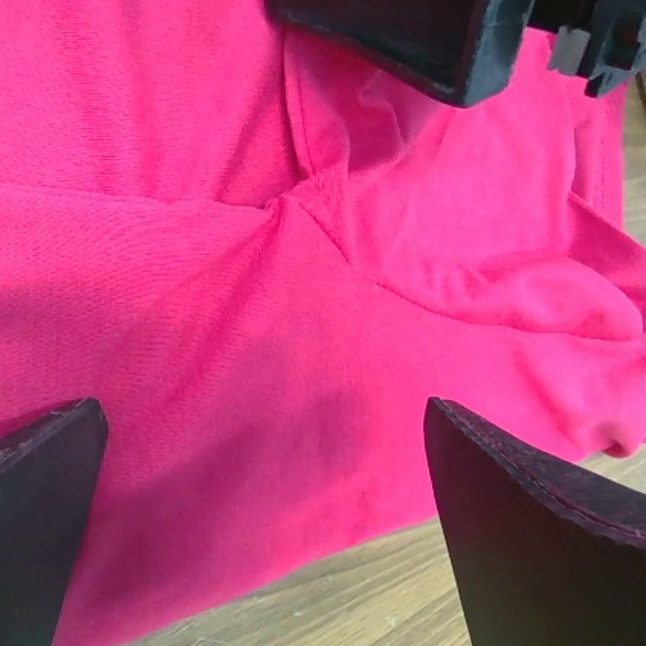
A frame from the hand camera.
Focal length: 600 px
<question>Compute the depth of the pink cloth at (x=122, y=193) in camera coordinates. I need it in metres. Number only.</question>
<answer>0.157</answer>
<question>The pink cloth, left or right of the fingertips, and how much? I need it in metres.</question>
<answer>left: 0.037</answer>
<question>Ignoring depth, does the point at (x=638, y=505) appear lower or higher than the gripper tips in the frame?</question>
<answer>lower</answer>
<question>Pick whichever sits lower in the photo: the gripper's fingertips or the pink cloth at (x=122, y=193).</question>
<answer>the gripper's fingertips</answer>
